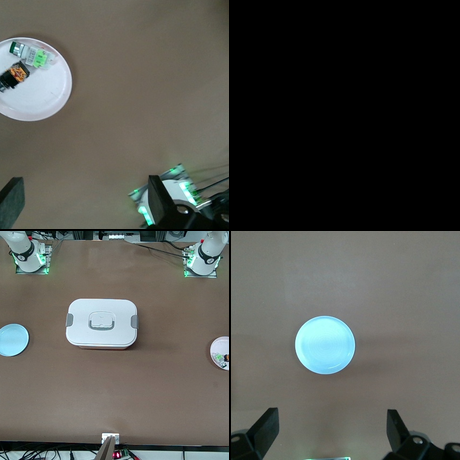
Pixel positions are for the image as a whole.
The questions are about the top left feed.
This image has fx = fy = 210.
What is the projected distance from the fingertips to the small pink plate @ (41, 100) along the approach direction?
Options: 0.45 m | 0.32 m
-> 0.32 m
From the wrist cam's point of view, where is the small pink plate @ (41, 100) relative to the gripper's aim, horizontally and vertically?
Options: right by 0.13 m, up by 0.04 m | left by 0.13 m, down by 0.04 m | right by 0.13 m, down by 0.04 m | left by 0.13 m, up by 0.04 m
-> left by 0.13 m, up by 0.04 m
What distance is the orange switch @ (12, 75) from the robot's fingertips?
Options: 0.78 m | 0.32 m | 0.50 m
-> 0.32 m
